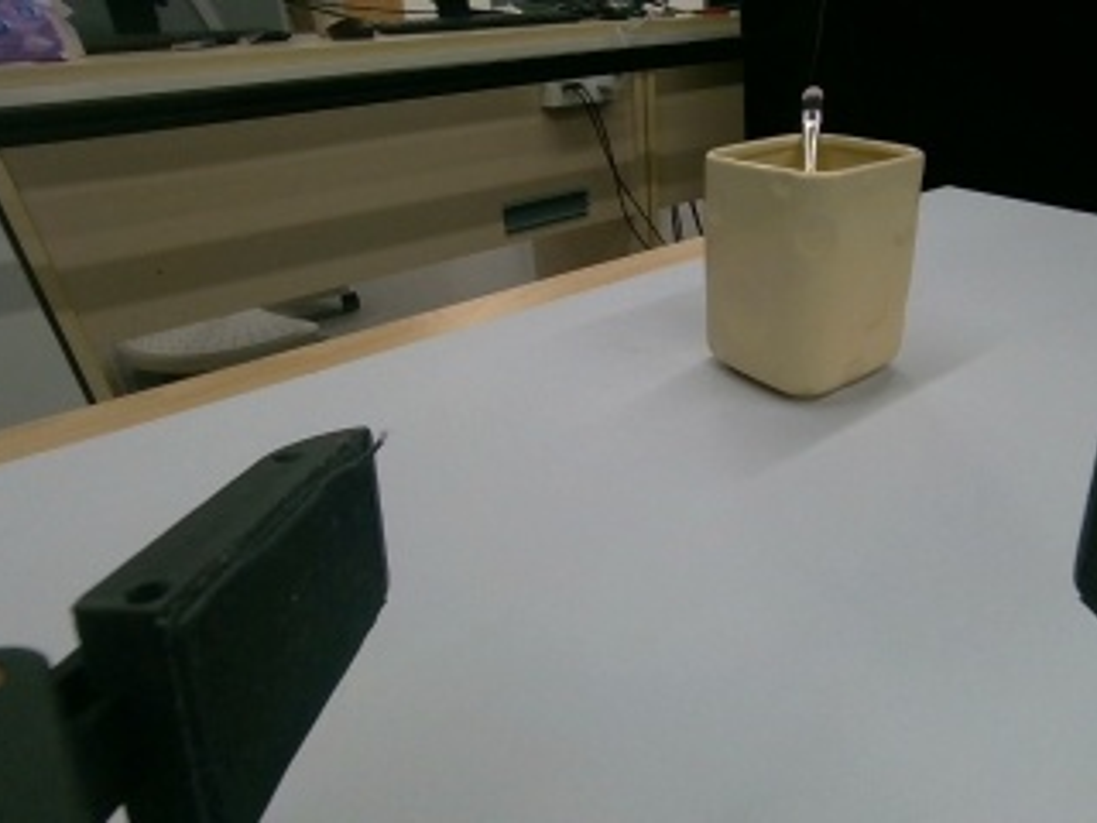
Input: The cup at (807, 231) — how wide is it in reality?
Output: 9.6 cm
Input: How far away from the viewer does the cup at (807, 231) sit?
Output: 31.7 cm
